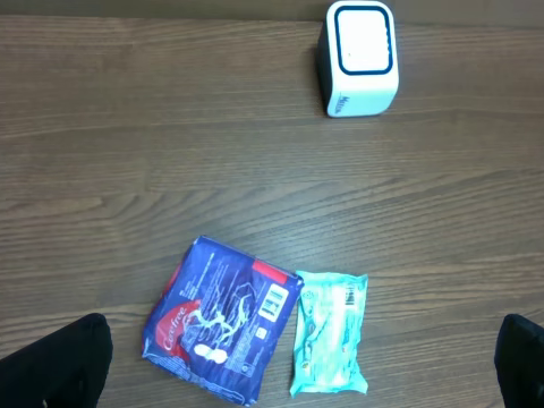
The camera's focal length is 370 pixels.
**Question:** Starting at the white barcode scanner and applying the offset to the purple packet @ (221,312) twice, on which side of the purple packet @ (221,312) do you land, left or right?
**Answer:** Left.

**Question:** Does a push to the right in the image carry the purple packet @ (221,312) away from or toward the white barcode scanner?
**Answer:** Toward.

